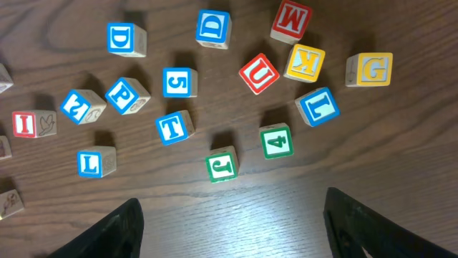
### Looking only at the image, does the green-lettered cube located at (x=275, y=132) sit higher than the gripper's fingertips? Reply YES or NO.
YES

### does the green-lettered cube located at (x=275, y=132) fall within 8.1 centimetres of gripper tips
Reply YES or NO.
NO

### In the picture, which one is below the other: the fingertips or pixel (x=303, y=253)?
pixel (x=303, y=253)

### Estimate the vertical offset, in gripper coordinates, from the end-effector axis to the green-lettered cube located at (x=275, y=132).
down: 3.1 centimetres

